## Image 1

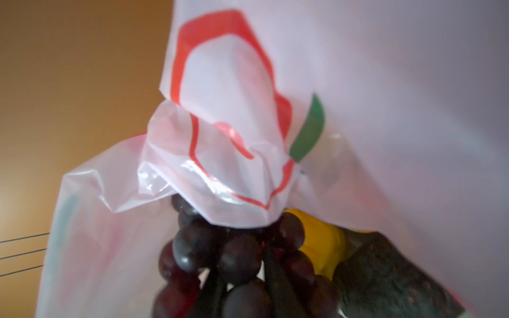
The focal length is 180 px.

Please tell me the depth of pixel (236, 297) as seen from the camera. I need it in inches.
That's 2.5 inches.

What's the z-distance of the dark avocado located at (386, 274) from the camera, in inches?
I'd say 4.8 inches.

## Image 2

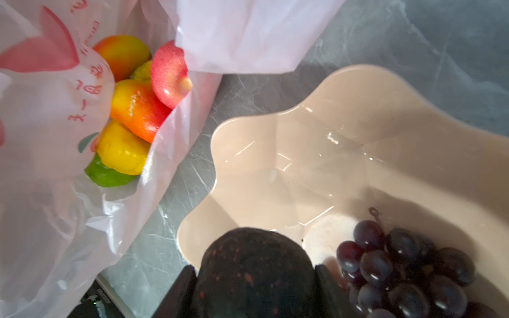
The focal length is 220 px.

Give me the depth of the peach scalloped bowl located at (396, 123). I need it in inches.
4.5 inches or so.

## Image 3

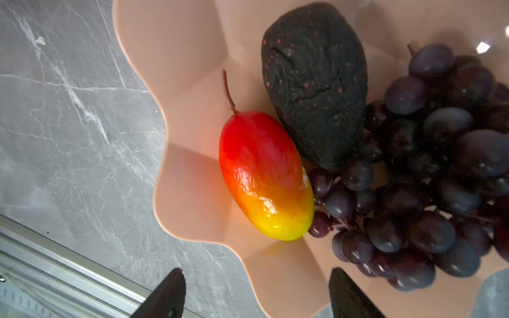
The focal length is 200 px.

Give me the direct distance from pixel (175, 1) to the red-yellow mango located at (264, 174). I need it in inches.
About 3.4 inches, straight-line.

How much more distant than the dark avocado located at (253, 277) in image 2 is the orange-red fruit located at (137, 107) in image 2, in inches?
Just about 5.7 inches.

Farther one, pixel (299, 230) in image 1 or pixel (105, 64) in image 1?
That would be pixel (105, 64) in image 1.

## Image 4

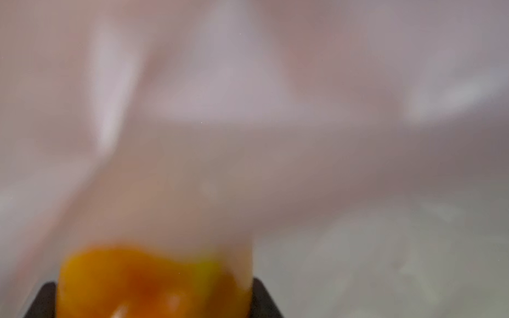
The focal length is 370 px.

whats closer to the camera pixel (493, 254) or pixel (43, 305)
Pixel (43, 305) is closer.

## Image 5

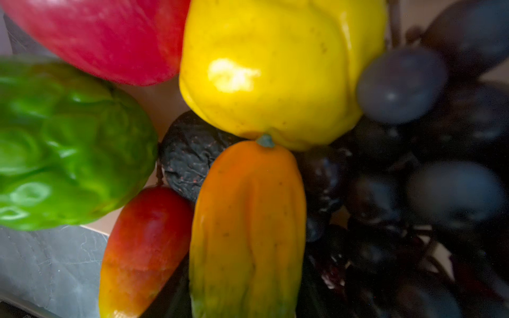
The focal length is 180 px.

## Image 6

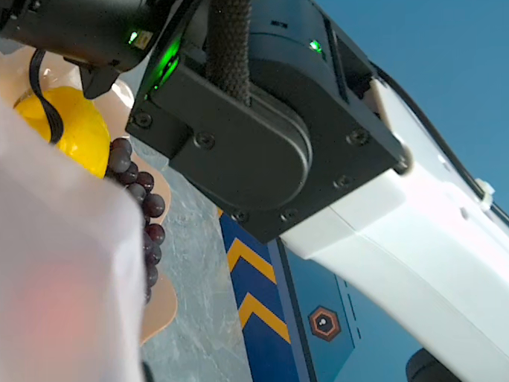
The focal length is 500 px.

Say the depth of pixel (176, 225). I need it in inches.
Its depth is about 25.5 inches.

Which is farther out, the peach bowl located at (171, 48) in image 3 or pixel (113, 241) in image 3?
Pixel (113, 241) in image 3, it's more distant.

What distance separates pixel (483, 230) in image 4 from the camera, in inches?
Around 8.1 inches.

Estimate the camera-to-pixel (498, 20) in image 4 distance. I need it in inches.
Maybe 7.1 inches.

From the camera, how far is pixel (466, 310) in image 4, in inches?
That's 8.6 inches.

